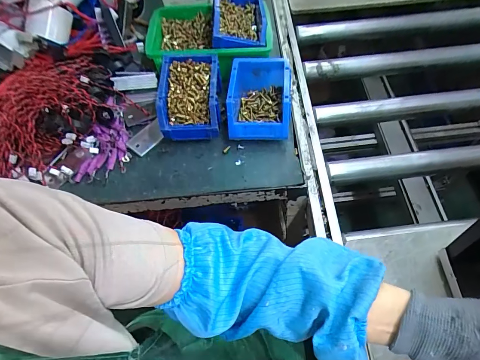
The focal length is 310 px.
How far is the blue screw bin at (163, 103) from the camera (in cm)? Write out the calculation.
Edges: (188, 56), (188, 140)
Actual size ≈ 16.1 cm
Apparent size = 140 − 56 = 84 px
Depth = focal length × actual size / apparent size = 310 × 16.1 / 84 = 59.4 cm
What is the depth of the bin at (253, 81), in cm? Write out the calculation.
Edges: (258, 58), (258, 140)
Actual size ≈ 15.6 cm
Apparent size = 140 − 58 = 82 px
Depth = focal length × actual size / apparent size = 310 × 15.6 / 82 = 59.0 cm
